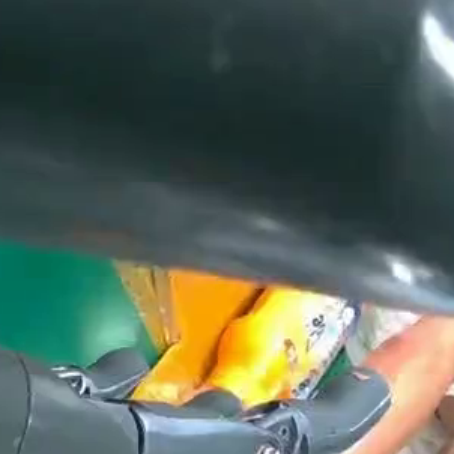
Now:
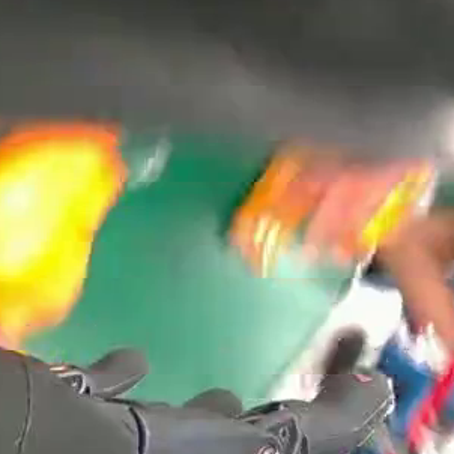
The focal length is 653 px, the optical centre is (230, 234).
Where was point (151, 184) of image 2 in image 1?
hidden
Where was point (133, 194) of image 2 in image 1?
out of view
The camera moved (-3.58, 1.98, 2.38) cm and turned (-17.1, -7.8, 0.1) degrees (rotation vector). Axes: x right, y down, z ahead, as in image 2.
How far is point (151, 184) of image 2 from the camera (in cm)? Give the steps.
Same point in image 1: hidden, so can't triangulate
Depth ≈ 44.4 cm
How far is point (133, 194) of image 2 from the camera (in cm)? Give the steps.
Same point in image 1: out of view, so can't triangulate
Depth ≈ 43.1 cm
